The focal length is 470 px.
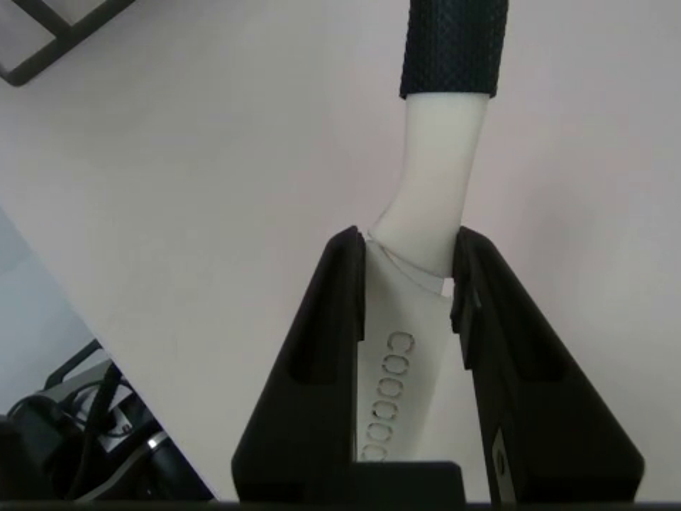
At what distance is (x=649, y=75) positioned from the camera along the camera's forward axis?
0.264 meters

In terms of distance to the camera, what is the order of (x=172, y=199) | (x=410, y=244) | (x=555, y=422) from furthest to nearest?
(x=172, y=199) > (x=410, y=244) > (x=555, y=422)

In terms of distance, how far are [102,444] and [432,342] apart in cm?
86.7

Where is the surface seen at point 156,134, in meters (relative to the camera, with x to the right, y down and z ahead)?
(-0.114, -0.076, 0.298)

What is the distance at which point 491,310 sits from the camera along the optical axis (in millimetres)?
91

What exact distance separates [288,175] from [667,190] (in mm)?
219

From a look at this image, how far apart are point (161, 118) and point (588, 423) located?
0.978 ft

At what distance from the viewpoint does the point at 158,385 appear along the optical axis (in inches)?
10.42

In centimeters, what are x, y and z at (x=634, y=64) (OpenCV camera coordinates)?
(17.9, -11.6, 26.6)

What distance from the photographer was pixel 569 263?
24.9 cm

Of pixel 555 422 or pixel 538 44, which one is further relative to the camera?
pixel 538 44

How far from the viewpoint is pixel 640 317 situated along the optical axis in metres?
0.239

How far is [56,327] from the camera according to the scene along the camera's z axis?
1.212 meters

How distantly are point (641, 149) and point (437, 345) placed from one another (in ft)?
0.706

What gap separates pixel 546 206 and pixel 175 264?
0.217 meters

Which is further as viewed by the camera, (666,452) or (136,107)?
(136,107)

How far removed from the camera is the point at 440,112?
10.3cm

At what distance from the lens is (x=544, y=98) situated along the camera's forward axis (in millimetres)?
268

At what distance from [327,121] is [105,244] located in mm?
152

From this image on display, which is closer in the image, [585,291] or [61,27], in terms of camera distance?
[585,291]

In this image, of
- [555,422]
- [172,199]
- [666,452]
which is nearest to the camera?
[555,422]

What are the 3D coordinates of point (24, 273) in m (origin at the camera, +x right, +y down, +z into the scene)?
(-0.810, 0.046, 1.257)

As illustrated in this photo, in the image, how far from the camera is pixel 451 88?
0.325 feet
